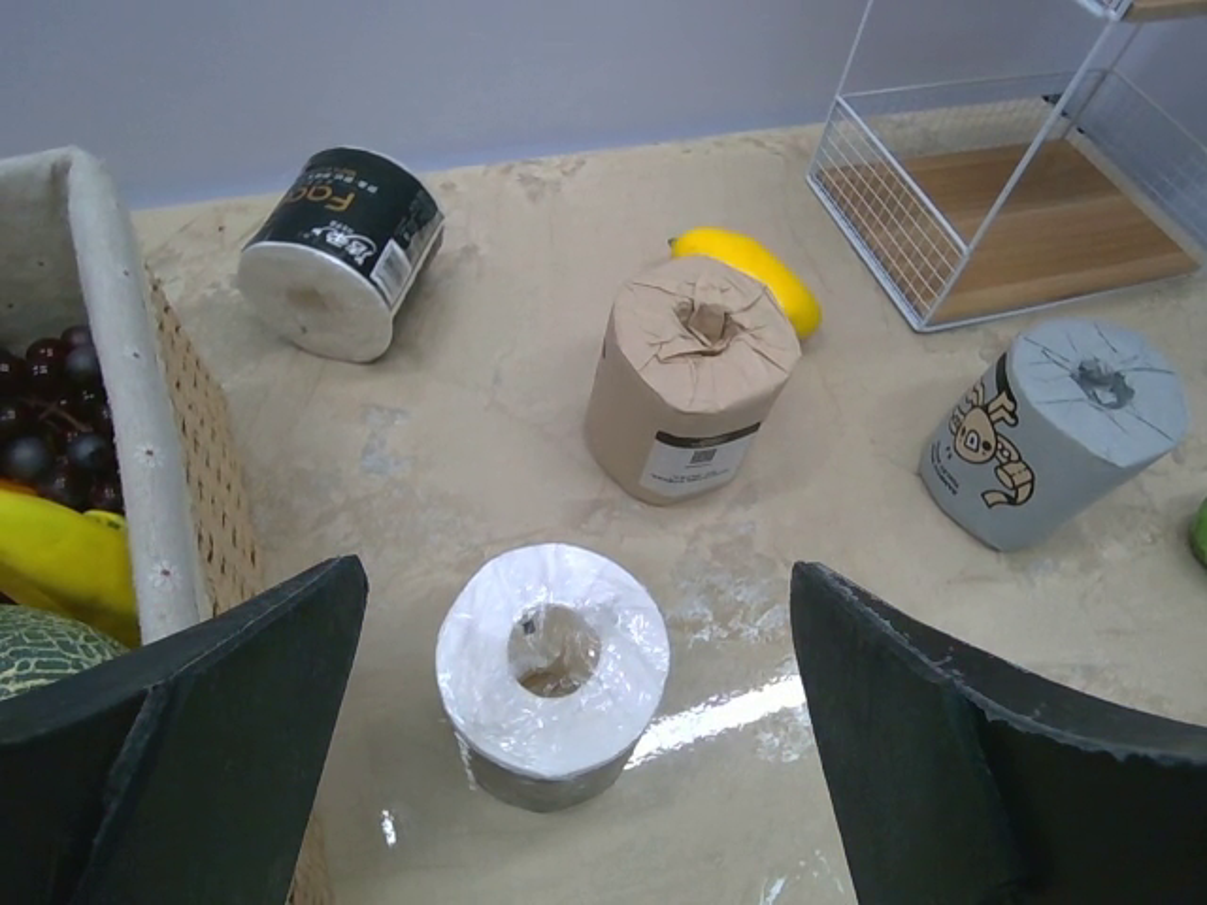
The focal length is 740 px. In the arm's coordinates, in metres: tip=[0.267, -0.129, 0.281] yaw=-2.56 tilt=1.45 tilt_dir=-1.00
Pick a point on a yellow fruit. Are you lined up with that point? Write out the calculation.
Yellow fruit: pixel (751, 255)
Going straight down, the gripper lands at: (556, 765)
Offset right in the image ≈ 0.127 m
Offset up in the image ≈ 0.356 m
Image right, in the arm's axes = (cos(yaw), sin(yaw)) = (cos(-2.56), sin(-2.56)) = (-0.836, -0.549)
Image up, in the arm's axes = (-sin(yaw), cos(yaw)) = (0.549, -0.836)
Move = offset right · image right + offset up · image up = 0.127 · (-0.836, -0.549) + 0.356 · (0.549, -0.836) = (0.089, -0.367) m
Target = tip + move = (0.267, -0.129) + (0.089, -0.367) = (0.356, -0.496) m
Length of the move = √(0.089² + (-0.367)²) = 0.378 m
Lined up (within 0.02 m)? 0.378 ≥ 0.02, so no
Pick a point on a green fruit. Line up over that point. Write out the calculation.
Green fruit: pixel (48, 649)
Going straight down, the gripper lands at: (556, 765)
Offset right in the image ≈ -0.149 m
Offset up in the image ≈ 0.010 m
Image right, in the arm's axes = (cos(yaw), sin(yaw)) = (cos(-2.56), sin(-2.56)) = (-0.836, -0.549)
Image up, in the arm's axes = (-sin(yaw), cos(yaw)) = (0.549, -0.836)
Move = offset right · image right + offset up · image up = -0.149 · (-0.836, -0.549) + 0.010 · (0.549, -0.836) = (0.130, 0.073) m
Target = tip + move = (0.267, -0.129) + (0.130, 0.073) = (0.397, -0.056) m
Length of the move = √(0.130² + 0.073²) = 0.149 m
Lined up to begin with (within 0.02 m)? 0.149 ≥ 0.02, so no
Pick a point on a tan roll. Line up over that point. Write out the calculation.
Tan roll: pixel (702, 349)
Going straight down, the gripper lands at: (556, 765)
Offset right in the image ≈ 0.069 m
Offset up in the image ≈ 0.206 m
Image right, in the arm's axes = (cos(yaw), sin(yaw)) = (cos(-2.56), sin(-2.56)) = (-0.836, -0.549)
Image up, in the arm's axes = (-sin(yaw), cos(yaw)) = (0.549, -0.836)
Move = offset right · image right + offset up · image up = 0.069 · (-0.836, -0.549) + 0.206 · (0.549, -0.836) = (0.055, -0.210) m
Target = tip + move = (0.267, -0.129) + (0.055, -0.210) = (0.322, -0.339) m
Length of the move = √(0.055² + (-0.210)²) = 0.217 m
Lined up to begin with (within 0.02 m)? 0.217 ≥ 0.02, so no
